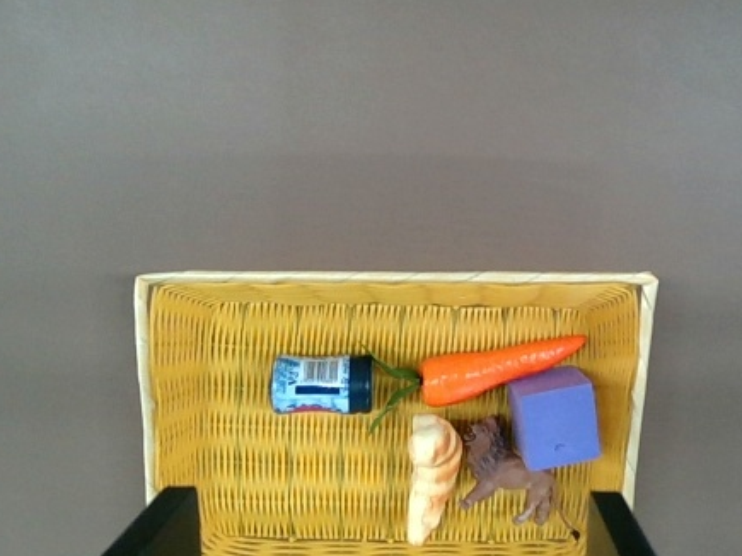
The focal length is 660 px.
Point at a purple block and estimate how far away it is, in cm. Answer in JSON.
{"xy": [551, 403], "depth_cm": 50.9}
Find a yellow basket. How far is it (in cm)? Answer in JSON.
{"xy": [306, 493], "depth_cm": 57.5}
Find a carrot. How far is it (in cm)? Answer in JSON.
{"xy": [452, 377], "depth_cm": 53.1}
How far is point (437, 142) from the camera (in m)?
0.54
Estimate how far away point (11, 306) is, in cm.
54.1
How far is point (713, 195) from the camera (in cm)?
55.2
